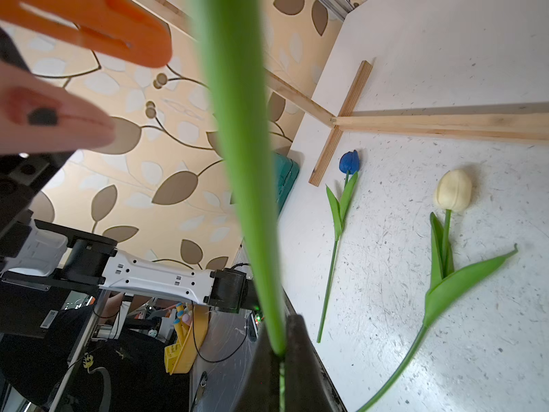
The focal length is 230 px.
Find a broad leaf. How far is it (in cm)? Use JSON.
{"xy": [329, 193], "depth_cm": 44.9}
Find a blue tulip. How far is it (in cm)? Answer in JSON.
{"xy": [350, 162], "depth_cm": 42.2}
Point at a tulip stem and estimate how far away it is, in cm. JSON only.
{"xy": [336, 239], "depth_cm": 41.9}
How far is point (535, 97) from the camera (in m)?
0.23
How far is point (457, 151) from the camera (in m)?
0.28
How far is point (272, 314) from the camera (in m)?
0.07
